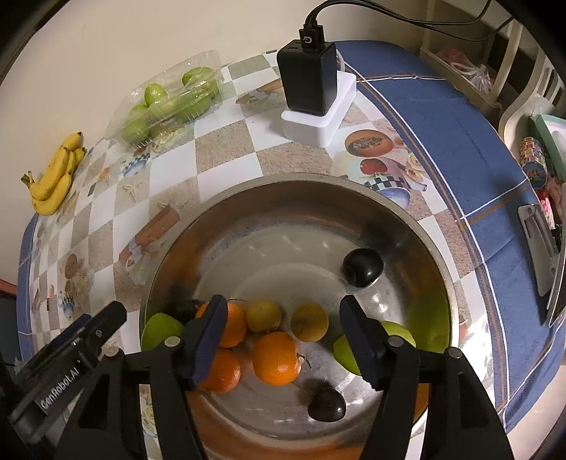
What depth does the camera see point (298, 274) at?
160 millimetres.

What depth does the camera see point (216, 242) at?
168 millimetres.

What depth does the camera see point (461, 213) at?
150 millimetres.

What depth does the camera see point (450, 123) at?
180 millimetres.

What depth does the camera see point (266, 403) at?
134 millimetres.

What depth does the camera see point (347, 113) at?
203 millimetres.

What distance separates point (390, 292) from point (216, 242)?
139 millimetres.

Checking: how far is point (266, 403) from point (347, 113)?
290 millimetres.

